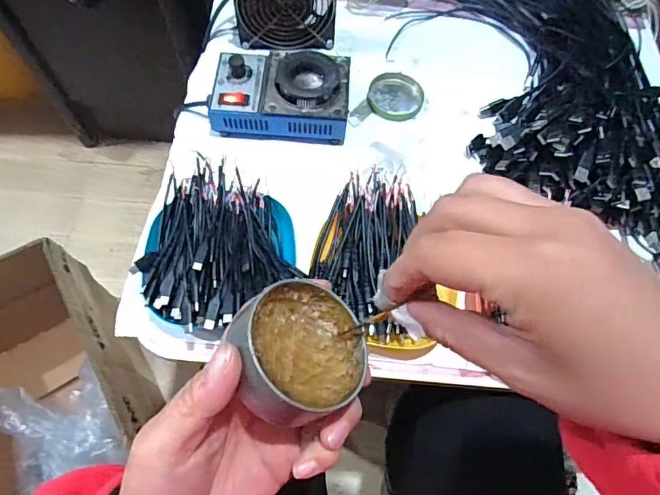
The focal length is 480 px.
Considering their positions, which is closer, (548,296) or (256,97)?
(548,296)

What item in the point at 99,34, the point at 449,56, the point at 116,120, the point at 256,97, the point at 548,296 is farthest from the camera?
the point at 116,120

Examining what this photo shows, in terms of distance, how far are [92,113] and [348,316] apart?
3.430 feet

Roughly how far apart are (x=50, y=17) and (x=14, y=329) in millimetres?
580

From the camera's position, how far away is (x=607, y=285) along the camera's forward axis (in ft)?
0.51

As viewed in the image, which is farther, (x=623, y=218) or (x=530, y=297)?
(x=623, y=218)

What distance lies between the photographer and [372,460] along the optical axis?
894 mm

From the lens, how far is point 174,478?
0.21 meters

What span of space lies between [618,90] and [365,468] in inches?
28.55

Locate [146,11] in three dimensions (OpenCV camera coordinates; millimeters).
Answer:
(-305, -393, 813)

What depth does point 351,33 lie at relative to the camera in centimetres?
63.3

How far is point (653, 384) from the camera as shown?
16.1 cm

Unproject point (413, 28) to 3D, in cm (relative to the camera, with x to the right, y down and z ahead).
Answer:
(11.0, -29.0, 64.1)

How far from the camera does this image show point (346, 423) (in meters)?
0.24

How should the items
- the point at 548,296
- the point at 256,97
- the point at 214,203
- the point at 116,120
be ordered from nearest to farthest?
the point at 548,296, the point at 214,203, the point at 256,97, the point at 116,120

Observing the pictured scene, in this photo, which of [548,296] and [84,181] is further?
[84,181]

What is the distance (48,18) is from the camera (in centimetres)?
85.7

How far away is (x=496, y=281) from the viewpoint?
0.17 meters

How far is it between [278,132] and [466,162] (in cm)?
21.1

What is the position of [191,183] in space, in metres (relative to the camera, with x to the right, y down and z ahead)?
(-0.134, -0.062, 0.471)

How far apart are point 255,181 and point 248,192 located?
0.01 m

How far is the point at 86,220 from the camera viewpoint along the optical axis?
1080mm

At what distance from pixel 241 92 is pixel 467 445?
431 mm
